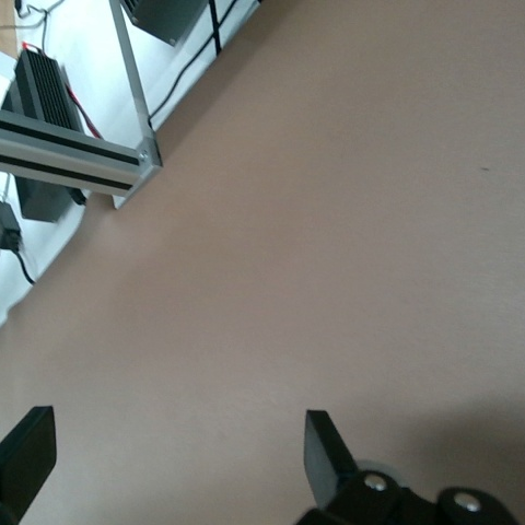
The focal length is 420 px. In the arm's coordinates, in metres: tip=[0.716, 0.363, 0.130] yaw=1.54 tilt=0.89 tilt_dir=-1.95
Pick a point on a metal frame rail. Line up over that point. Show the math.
Metal frame rail: pixel (2, 129)
Spot straight below the gripper: (361, 385)
Offset right in the image ≈ -0.223 m
Offset up in the image ≈ 0.201 m
Image right, in the arm's axes = (cos(yaw), sin(yaw)) = (cos(1.54), sin(1.54)) = (0.031, 1.000)
Image up, in the arm's axes = (-sin(yaw), cos(yaw)) = (-1.000, 0.031)
Move = offset right × image right + offset up × image up = -0.223 × (0.031, 1.000) + 0.201 × (-1.000, 0.031) = (-0.208, -0.217) m
Goal = tip + move = (0.716, 0.363) + (-0.208, -0.217) = (0.508, 0.146) m
Length of the move = √((-0.208)² + (-0.217)²) = 0.301 m
Lined up before the move (within 0.02 m)? 0.301 ≥ 0.02, so no
